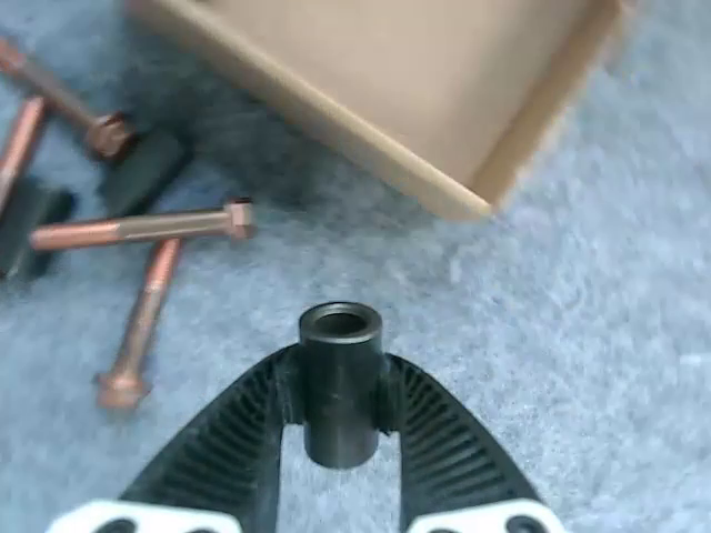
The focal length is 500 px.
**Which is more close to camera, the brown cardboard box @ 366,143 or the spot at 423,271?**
The brown cardboard box @ 366,143.

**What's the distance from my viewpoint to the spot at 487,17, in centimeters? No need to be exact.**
20 cm.

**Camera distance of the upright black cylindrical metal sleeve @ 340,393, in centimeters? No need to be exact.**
11 cm.

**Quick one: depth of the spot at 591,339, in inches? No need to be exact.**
8 in.

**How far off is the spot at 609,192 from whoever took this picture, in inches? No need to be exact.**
8 in.

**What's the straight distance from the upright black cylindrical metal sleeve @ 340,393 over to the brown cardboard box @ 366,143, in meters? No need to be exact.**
0.08 m.

